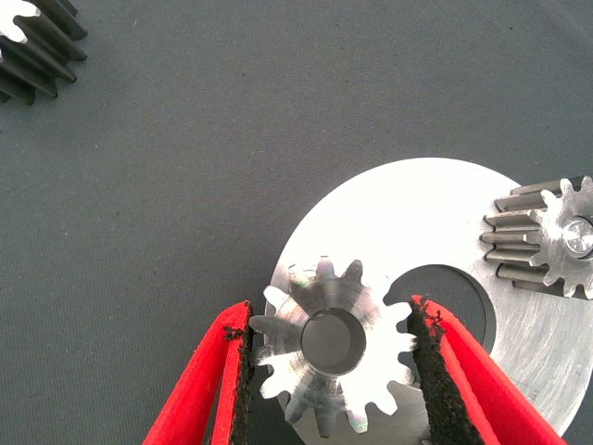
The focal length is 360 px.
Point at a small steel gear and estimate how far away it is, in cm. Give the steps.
Pixel: (338, 387)
Opposite edges: (254, 354), (414, 336)
Span in the image = √((414 − 254)² + (354 − 336)²) = 161 px
Actual span ≈ 3.8 cm
Depth = focal length × actual span ÷ span in the image = 360 × 3.8 ÷ 161 = 8.5 cm
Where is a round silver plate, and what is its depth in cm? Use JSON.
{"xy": [410, 213], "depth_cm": 14.7}
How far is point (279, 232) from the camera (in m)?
0.15
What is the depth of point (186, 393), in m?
0.07
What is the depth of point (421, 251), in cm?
14.7
